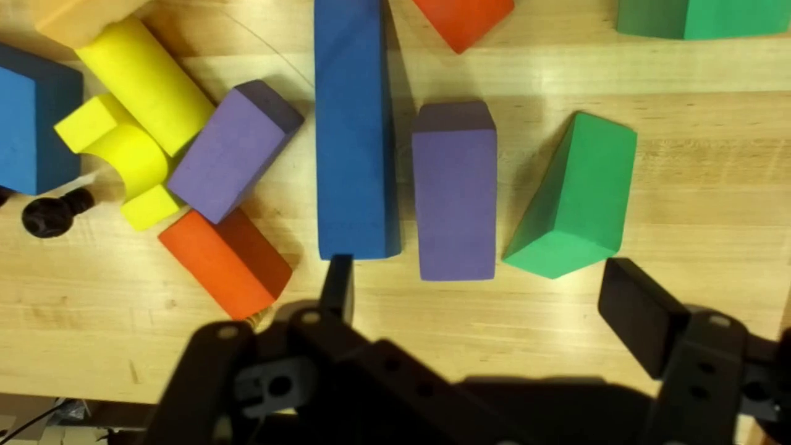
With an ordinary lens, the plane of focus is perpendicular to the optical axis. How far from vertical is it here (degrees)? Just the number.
65
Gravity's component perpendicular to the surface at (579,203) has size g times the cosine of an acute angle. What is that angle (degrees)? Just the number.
41
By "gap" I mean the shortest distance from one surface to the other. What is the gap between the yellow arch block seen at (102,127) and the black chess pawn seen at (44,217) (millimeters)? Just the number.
46
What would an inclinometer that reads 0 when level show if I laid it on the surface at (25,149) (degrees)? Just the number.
1
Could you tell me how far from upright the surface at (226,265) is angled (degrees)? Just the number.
88
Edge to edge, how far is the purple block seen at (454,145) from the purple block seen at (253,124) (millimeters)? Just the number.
71
